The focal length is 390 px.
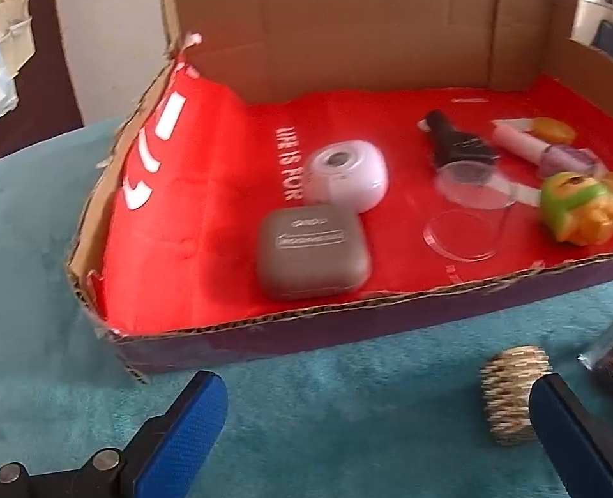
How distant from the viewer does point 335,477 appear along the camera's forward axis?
11.7cm

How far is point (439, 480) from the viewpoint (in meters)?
0.111

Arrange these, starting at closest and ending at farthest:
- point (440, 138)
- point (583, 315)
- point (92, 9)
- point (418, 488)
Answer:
point (418, 488)
point (583, 315)
point (440, 138)
point (92, 9)

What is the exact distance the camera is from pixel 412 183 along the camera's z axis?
0.227 metres

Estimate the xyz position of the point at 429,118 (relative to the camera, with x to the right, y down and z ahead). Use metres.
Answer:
(0.086, -0.096, 0.265)

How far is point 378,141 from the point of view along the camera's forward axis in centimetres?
26.7

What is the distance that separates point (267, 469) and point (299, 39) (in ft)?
1.016

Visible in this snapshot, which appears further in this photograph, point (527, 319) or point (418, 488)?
point (527, 319)

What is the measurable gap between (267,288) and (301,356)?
3.2cm

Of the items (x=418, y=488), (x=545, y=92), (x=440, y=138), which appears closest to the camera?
(x=418, y=488)

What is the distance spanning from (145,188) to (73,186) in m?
0.148

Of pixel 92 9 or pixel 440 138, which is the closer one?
pixel 440 138

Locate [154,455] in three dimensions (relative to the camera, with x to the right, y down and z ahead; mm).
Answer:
(-35, 44, 74)

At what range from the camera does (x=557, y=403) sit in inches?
3.12

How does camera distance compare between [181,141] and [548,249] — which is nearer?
[548,249]

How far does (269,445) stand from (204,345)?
0.139ft

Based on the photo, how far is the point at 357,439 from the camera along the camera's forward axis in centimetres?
12.7

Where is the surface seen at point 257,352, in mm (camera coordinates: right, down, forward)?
(-19, 38, 144)

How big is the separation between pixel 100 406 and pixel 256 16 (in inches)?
11.55

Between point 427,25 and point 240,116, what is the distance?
7.15 inches

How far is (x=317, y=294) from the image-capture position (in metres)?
0.165

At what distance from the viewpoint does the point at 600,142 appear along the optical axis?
0.257 meters

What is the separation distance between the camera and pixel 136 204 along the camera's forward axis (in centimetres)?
17.7
